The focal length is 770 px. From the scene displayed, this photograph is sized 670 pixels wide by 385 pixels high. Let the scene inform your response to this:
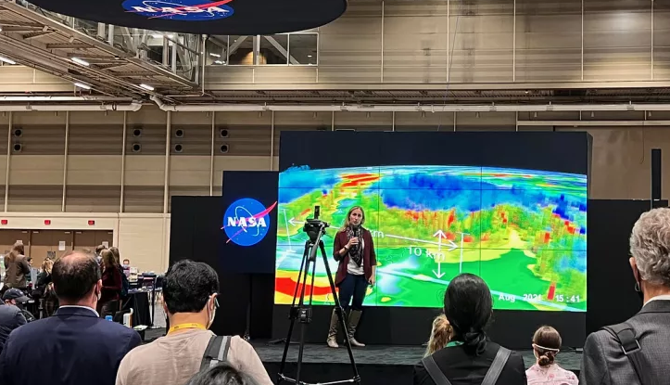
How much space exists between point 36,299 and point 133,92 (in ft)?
43.2

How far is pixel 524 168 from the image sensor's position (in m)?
8.52

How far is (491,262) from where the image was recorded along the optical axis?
336 inches

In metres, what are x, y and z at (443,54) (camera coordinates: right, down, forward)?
(2.60, -3.30, 18.13)

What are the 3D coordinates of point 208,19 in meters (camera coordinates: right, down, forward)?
(-1.08, -1.50, 6.86)

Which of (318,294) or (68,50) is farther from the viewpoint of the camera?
(68,50)

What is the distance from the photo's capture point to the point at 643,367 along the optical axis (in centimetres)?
163

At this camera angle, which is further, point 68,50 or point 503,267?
point 68,50

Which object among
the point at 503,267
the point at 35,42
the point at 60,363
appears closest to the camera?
the point at 60,363

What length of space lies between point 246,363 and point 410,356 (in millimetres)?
5213

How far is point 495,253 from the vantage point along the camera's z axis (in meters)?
8.55

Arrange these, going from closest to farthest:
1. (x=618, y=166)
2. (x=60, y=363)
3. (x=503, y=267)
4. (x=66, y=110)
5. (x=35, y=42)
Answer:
1. (x=60, y=363)
2. (x=503, y=267)
3. (x=35, y=42)
4. (x=618, y=166)
5. (x=66, y=110)

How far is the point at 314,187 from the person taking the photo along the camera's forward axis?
29.4 ft

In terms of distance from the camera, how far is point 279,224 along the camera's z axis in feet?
29.6

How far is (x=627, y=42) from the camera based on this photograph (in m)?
17.1

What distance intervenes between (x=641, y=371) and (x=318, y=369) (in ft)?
19.8

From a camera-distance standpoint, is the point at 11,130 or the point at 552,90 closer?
the point at 552,90

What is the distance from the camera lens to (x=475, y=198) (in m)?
8.63

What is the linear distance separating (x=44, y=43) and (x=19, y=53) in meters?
1.07

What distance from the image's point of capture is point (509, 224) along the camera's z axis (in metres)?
8.51

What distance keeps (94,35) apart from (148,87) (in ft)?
13.4

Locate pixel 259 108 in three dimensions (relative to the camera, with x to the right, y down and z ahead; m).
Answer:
(-1.92, -2.20, 20.37)

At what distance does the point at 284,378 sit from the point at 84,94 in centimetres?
1624
